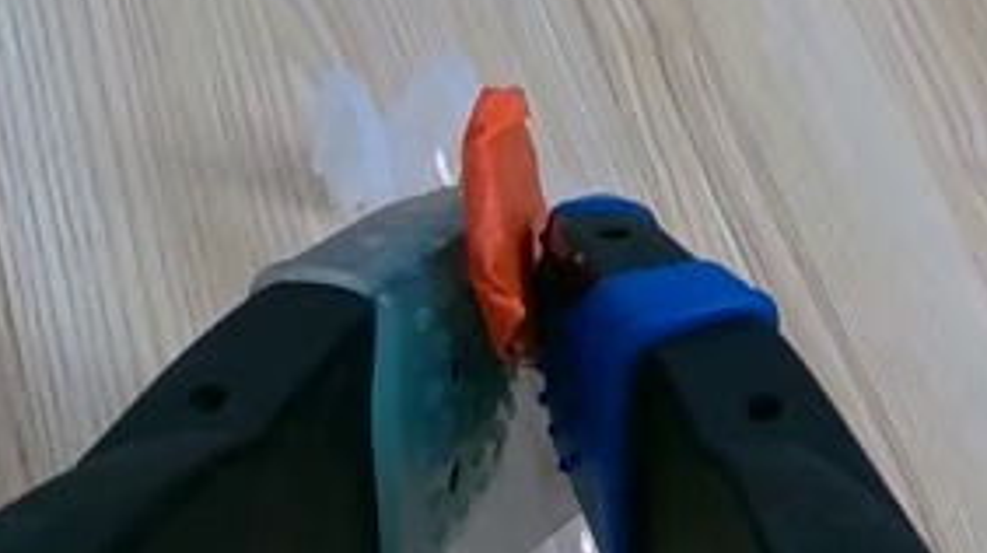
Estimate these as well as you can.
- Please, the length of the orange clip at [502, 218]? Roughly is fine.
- Roughly 1 inch.
